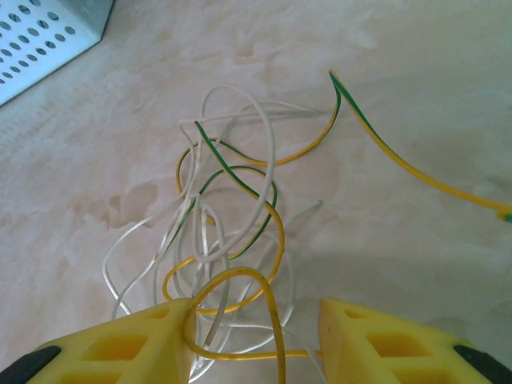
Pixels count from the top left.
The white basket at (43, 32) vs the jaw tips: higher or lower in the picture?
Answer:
higher
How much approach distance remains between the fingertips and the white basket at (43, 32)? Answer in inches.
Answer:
10.1
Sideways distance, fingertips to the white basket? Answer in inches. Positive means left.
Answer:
+7.7
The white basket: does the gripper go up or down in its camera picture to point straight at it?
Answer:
up
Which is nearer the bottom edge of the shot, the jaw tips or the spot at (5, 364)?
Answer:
the spot at (5, 364)
